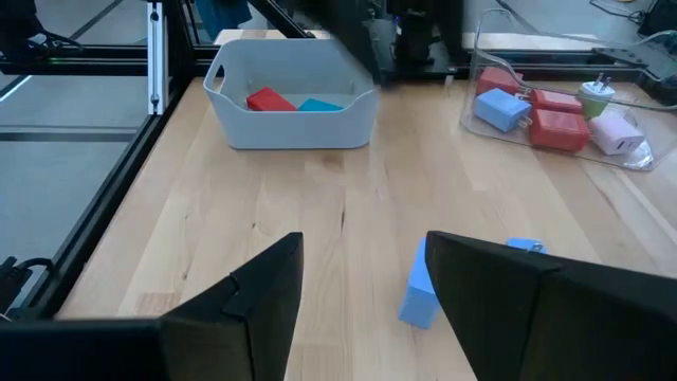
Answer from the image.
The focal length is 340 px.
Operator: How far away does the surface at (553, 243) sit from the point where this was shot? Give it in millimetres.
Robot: 330 mm.
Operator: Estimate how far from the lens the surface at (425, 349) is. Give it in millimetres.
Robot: 259 mm.
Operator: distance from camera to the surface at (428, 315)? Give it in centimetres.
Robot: 25.5 cm.
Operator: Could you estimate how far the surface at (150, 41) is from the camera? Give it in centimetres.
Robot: 46.6 cm.
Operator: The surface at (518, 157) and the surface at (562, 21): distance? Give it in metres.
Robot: 3.455 m.
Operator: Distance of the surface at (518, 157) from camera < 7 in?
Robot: No.
